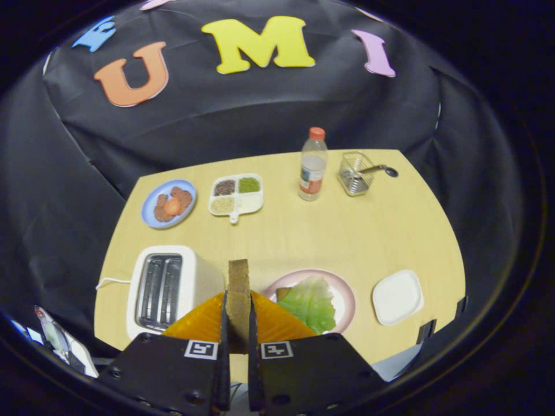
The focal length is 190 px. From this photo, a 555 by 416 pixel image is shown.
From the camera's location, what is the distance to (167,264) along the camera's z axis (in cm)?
25.4

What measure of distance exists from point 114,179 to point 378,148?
4.510ft

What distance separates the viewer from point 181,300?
0.208m

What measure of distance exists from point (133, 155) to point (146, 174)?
0.450 ft

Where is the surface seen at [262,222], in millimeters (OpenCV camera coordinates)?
(-38, 43, 489)

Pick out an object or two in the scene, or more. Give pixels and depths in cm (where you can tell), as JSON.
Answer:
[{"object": "orange cap", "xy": [317, 134], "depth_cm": 35.6}, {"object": "pink plate", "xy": [341, 289], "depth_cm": 34.9}, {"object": "wooden table", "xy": [362, 237], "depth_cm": 44.4}, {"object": "leafy greens", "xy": [311, 301], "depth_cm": 31.3}, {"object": "small white square tray", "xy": [396, 297]}, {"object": "utensil", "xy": [357, 172], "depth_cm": 46.0}]

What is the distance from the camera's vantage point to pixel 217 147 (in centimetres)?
70.8

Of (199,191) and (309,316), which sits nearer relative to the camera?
(309,316)

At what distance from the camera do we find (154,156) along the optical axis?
654 mm

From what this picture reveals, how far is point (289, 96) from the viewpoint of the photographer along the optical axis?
22.71 inches

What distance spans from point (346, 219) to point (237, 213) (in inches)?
11.61

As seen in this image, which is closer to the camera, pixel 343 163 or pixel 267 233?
pixel 267 233

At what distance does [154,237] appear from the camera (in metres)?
0.459

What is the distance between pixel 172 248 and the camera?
0.265 meters

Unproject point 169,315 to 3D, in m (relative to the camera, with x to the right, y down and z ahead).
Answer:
(-0.155, 0.191, 0.200)

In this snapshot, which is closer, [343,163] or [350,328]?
[350,328]

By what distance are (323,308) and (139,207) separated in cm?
68.5

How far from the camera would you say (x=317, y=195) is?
0.512m
